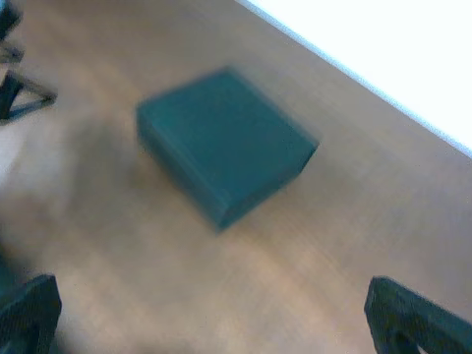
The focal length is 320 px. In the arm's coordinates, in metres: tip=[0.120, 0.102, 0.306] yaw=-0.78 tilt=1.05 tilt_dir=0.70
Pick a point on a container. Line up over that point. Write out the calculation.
Container: at (225, 143)
Going straight down, the gripper lands: below the image
Gap right in the image ≈ 0.052 m
Gap up in the image ≈ 0.259 m
Image right, in the arm's axes = (cos(yaw), sin(yaw)) = (cos(-0.78), sin(-0.78)) = (0.711, -0.703)
Image up, in the arm's axes = (-sin(yaw), cos(yaw)) = (0.703, 0.711)
Move = gap right × image right + gap up × image up = 0.052 × (0.711, -0.703) + 0.259 × (0.703, 0.711) = (0.219, 0.148) m
New position = tip + move = (0.120, 0.102) + (0.219, 0.148) = (0.339, 0.250) m
Length of the move = √(0.219² + 0.148²) = 0.264 m
Lined up to begin with (within 0.02 m)? 0.264 ≥ 0.02, so no
